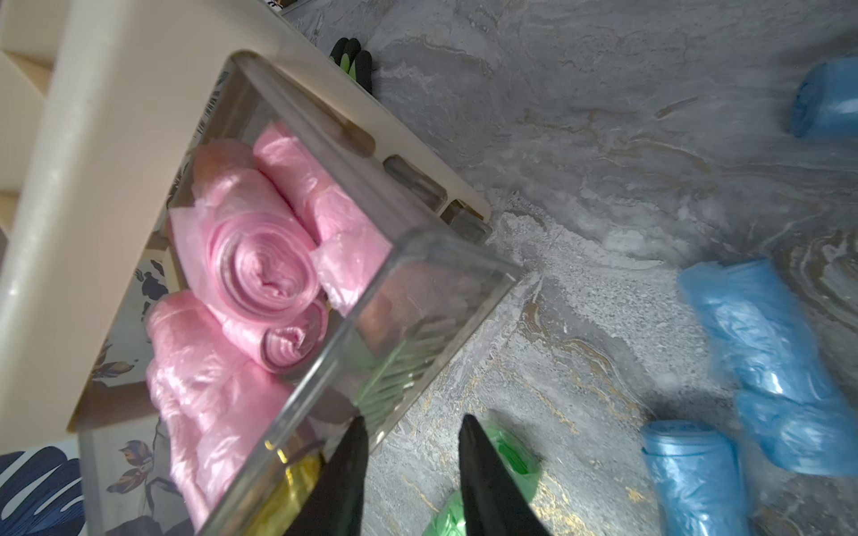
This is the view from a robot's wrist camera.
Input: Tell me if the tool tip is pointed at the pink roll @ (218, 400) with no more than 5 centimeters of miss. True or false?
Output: False
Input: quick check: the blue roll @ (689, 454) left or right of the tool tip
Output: right
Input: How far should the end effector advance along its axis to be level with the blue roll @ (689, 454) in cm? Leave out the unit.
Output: 4.3
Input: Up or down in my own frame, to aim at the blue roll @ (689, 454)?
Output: down
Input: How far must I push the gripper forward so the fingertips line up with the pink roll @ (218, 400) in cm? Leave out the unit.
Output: 2.5
